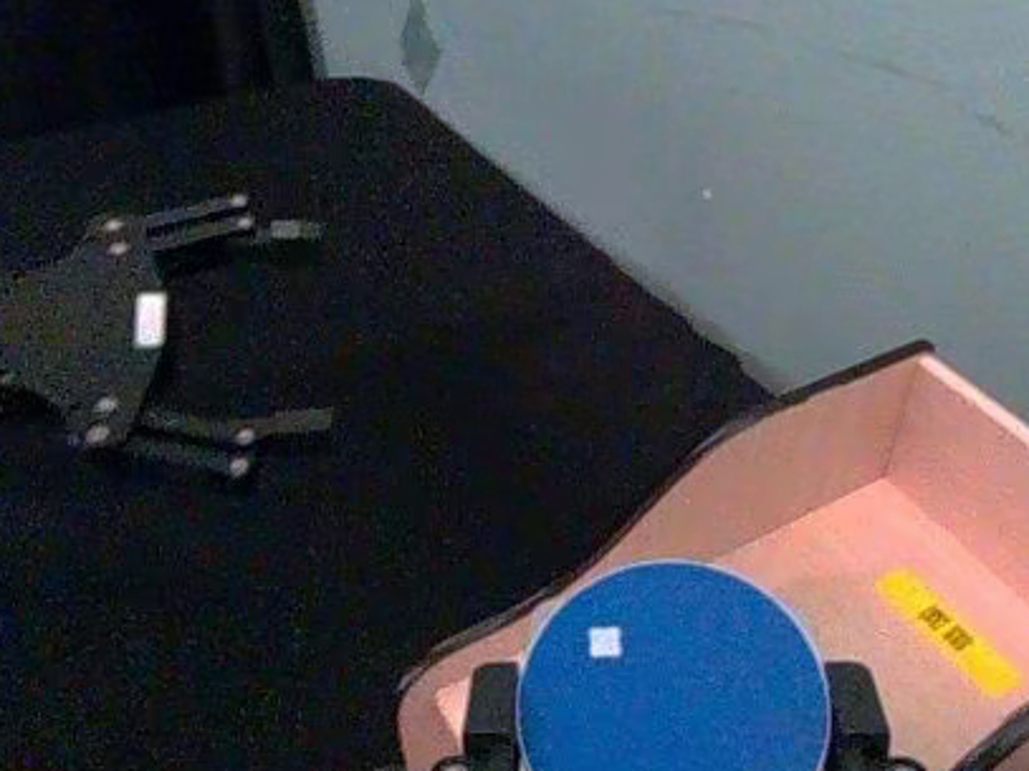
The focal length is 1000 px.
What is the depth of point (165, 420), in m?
0.307
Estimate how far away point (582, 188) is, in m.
0.627
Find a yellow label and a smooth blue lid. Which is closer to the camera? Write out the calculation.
Yellow label: pixel (903, 587), depth ≈ 31.3 cm
Smooth blue lid: pixel (673, 688), depth ≈ 14.7 cm
Comparison: 14.7 < 31.3
Closer: smooth blue lid
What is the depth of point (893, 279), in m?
0.430
